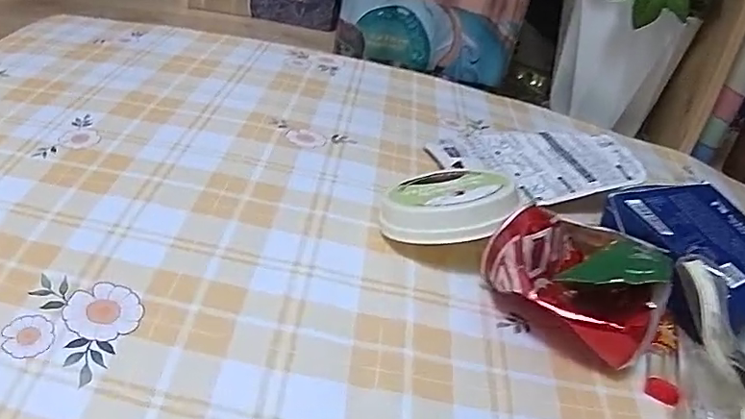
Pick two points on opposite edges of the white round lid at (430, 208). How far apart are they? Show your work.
Real span ~ 8.7 cm
Edges: (377, 213), (527, 200)
Apparent span = sqrt((527 - 377)**2 + (213 - 200)**2) = 151 px
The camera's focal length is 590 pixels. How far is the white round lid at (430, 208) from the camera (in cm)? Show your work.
Depth = focal length * real span / apparent span = 590 * 8.7 / 151 = 34.0 cm
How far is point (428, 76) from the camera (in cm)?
61.7
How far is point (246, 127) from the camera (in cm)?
42.5
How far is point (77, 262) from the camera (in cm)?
27.6
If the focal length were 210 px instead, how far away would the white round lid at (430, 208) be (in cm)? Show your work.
Depth = focal length * real span / apparent span = 210 * 8.7 / 151 = 12.1 cm
